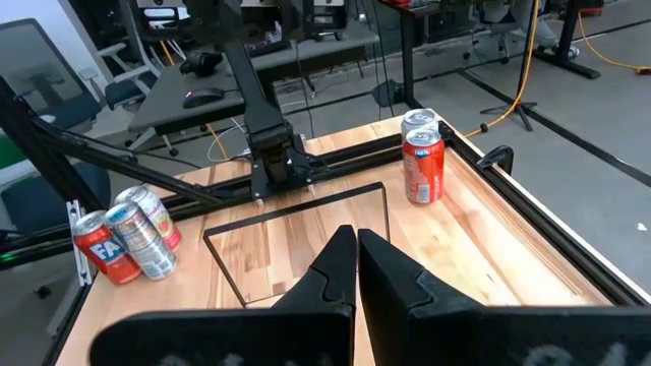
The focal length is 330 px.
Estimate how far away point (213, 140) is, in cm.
284.5
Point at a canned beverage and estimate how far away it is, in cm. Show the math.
Position in the image: (98, 244)
Edges: (82, 216), (124, 283)
Apparent span = √((124 - 82)² + (283 - 216)²) = 79 px
True span ≈ 12.7 cm
Depth = focal length · true span / apparent span = 330 · 12.7 / 79 = 53.1 cm
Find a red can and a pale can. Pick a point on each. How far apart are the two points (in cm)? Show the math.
Red can: pixel (423, 147), depth ≈ 51.4 cm
Pale can: pixel (127, 220), depth ≈ 48.4 cm
Offset across the image ≈ 45.9 cm
Depth offset = 51.4 - 48.4 = 3.0 cm
Straight-line distance = √(offset across the image² + depth offset²) = √(45.9² + 3.0²) = 46.0 cm
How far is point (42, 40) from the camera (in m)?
2.491
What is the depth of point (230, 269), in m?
0.543
